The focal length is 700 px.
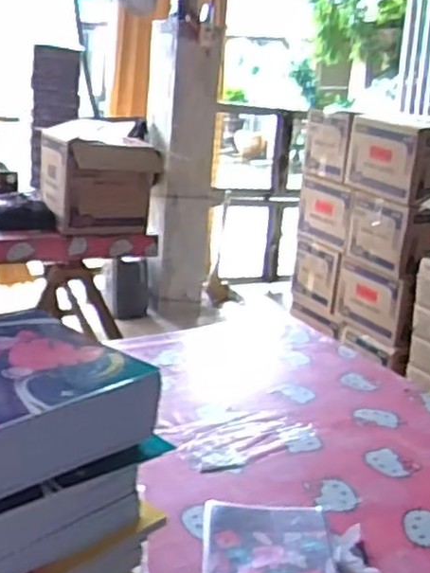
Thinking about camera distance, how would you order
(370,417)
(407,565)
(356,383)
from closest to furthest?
1. (407,565)
2. (370,417)
3. (356,383)

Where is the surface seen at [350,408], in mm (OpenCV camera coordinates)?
(246, 220, 1253)

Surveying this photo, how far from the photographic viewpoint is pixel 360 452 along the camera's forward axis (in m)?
1.09

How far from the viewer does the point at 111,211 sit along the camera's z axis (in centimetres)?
228.0

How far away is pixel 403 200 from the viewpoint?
2575 mm

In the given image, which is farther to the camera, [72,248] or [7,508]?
[72,248]

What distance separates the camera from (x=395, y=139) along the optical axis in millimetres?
2521

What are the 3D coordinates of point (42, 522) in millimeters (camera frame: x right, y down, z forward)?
(-109, 149, 466)

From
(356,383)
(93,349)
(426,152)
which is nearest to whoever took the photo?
(93,349)

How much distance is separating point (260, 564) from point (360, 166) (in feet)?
7.08

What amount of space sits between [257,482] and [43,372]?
59.8 cm

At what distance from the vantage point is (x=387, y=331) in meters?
2.84

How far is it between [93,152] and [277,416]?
1.29 metres

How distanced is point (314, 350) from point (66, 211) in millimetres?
1032

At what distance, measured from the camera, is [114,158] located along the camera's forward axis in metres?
2.26

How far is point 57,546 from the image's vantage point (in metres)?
0.48

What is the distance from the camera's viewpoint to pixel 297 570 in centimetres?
82.0

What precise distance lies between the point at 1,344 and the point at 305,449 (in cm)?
68.8

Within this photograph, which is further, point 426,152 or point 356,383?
point 426,152

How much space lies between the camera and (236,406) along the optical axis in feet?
3.91

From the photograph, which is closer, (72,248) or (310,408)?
(310,408)

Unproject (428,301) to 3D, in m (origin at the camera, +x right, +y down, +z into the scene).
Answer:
(0.786, 0.056, 2.516)

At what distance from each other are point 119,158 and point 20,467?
1.93 m
